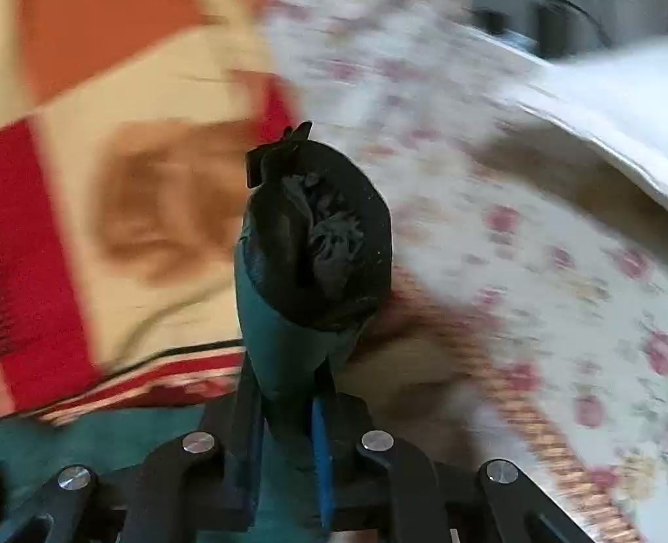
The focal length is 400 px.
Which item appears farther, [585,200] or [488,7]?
[488,7]

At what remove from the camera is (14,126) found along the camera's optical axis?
25.9 cm

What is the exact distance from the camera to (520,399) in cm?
17.8

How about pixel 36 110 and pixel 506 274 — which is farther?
pixel 36 110

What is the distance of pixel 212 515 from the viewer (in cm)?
6.4

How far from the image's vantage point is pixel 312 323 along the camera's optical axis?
7.6cm

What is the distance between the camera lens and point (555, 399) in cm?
17.2

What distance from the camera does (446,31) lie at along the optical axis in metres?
0.427

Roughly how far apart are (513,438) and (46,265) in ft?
1.198

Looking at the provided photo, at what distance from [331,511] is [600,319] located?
0.194 m

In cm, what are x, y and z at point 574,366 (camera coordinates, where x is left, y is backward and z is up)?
(-12.6, -18.0, -4.9)

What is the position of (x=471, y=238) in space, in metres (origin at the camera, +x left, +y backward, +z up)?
(-0.091, -0.255, 0.021)

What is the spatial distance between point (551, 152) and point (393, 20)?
0.228m

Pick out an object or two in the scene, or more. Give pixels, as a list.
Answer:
- white pillow (666, 110)

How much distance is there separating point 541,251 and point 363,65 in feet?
0.849

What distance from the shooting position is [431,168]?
313 mm

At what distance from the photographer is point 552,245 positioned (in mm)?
231

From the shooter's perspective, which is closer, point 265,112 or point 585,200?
point 585,200
